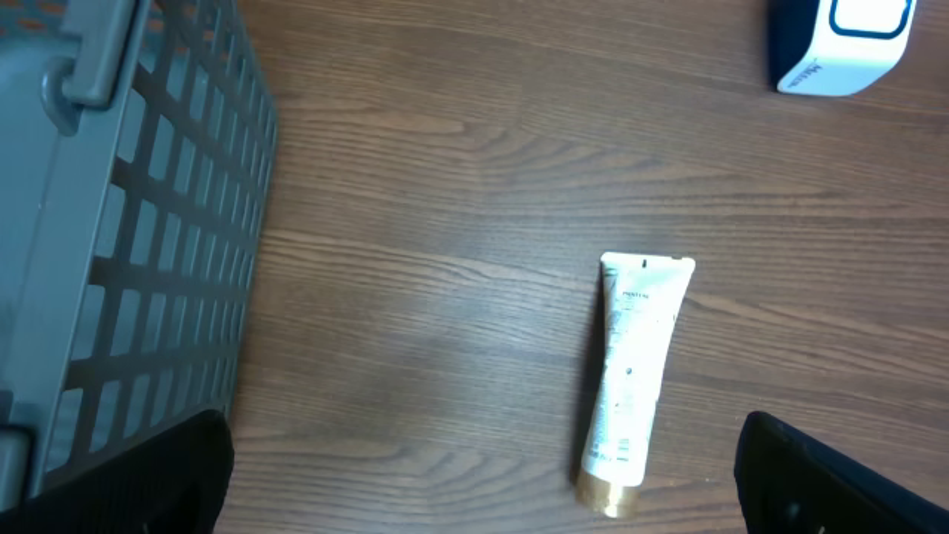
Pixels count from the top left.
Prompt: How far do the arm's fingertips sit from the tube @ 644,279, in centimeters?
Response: 33.5 cm

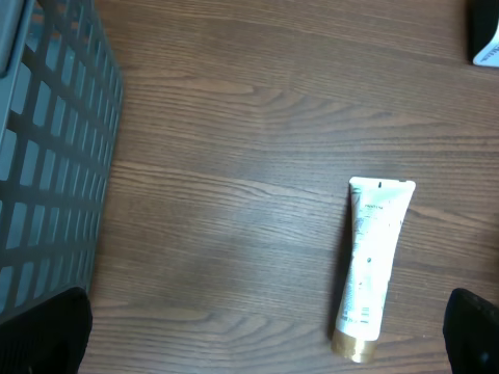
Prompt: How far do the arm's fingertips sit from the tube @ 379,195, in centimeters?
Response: 33.6 cm

